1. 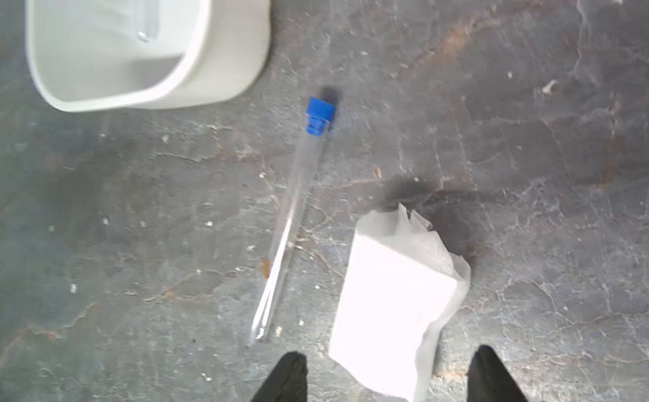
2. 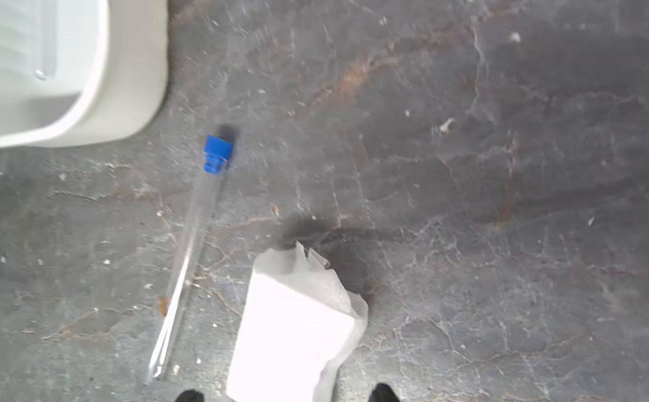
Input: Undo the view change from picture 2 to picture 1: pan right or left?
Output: right
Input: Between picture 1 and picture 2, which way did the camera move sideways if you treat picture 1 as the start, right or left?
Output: right
